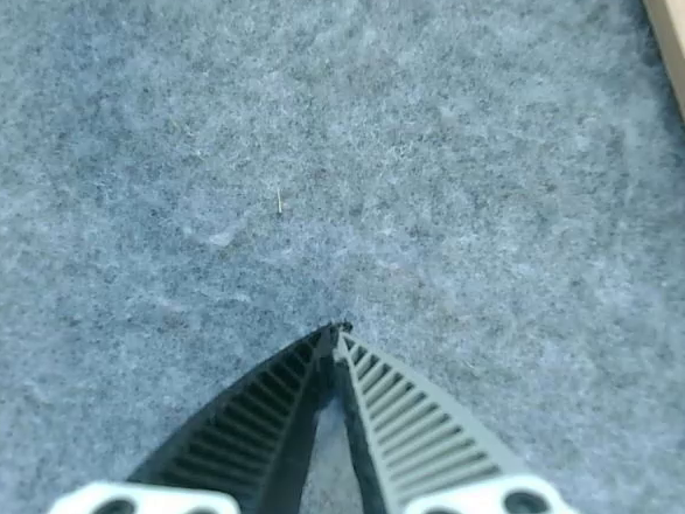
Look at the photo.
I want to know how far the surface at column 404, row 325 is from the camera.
13.1 cm
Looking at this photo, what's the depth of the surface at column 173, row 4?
14.9 cm
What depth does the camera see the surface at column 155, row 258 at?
14.2 cm
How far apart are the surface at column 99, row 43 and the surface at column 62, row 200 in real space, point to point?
4.5 cm
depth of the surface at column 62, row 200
14.8 cm
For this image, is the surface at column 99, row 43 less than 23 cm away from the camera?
yes
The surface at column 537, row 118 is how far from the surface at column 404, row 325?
6.1 cm
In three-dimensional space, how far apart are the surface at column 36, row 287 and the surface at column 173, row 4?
8.7 cm
